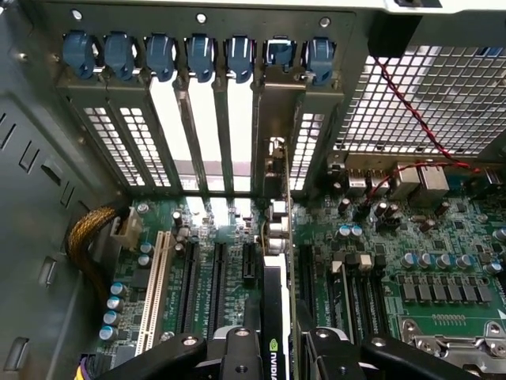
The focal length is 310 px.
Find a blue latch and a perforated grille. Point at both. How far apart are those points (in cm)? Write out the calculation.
Blue latch: at (77, 43), depth ≈ 15.1 cm
Perforated grille: at (97, 115), depth ≈ 17.6 cm
Offset across the image ≈ 2.9 cm
Depth offset = 17.6 - 15.1 = 2.5 cm
Straight-line distance = √(offset across the image² + depth offset²) = √(2.9² + 2.5²) = 3.8 cm
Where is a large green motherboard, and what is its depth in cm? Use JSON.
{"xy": [451, 297], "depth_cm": 21.1}
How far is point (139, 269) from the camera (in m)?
0.219
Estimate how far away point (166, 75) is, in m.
0.159
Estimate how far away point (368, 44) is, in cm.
14.8
